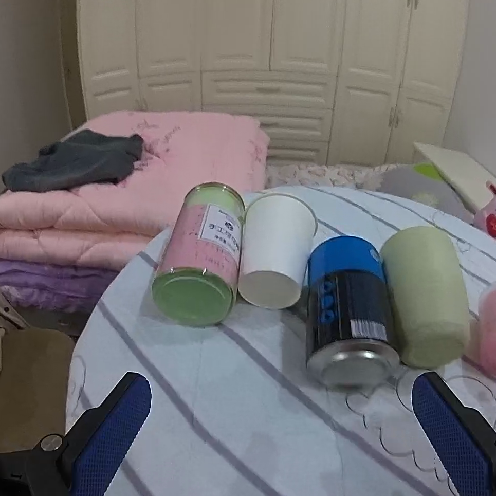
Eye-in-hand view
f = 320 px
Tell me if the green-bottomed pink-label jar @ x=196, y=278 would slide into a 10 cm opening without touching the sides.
Yes

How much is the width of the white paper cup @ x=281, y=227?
Approximately 5.6 cm

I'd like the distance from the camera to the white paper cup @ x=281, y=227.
Approximately 26.9 cm

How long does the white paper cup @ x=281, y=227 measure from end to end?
Approximately 10.6 cm

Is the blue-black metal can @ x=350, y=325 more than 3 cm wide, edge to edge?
Yes

